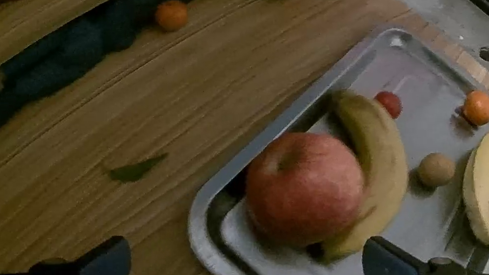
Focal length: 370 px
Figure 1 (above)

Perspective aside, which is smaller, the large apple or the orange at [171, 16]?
The orange
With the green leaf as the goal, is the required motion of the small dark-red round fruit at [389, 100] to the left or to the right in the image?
Left
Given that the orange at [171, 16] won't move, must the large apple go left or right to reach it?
Left
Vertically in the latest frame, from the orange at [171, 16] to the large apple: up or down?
Down
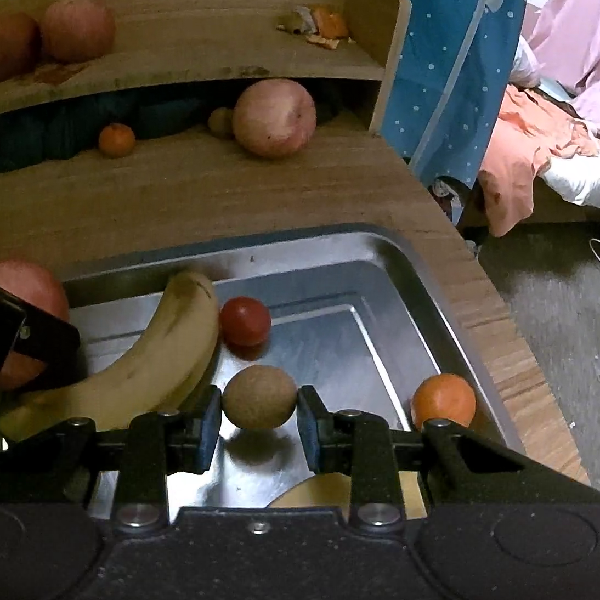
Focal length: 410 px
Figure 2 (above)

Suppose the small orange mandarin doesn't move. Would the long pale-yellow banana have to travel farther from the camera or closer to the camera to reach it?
Farther
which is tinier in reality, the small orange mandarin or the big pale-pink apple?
The small orange mandarin
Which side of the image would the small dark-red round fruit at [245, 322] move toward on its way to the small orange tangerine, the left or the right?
Right
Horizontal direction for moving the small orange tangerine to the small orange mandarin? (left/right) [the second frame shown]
Left
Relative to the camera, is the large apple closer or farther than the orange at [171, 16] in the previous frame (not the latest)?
Closer
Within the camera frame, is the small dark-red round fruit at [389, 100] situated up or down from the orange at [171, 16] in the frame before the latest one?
Down
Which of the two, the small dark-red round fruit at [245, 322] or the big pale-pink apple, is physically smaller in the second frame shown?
The small dark-red round fruit
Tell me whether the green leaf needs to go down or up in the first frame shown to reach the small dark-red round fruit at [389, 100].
Up
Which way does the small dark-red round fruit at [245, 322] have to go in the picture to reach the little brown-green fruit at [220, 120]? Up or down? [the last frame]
Up
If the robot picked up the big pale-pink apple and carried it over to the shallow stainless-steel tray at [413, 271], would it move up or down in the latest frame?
Down
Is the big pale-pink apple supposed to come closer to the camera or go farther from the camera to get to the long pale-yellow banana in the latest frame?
Closer
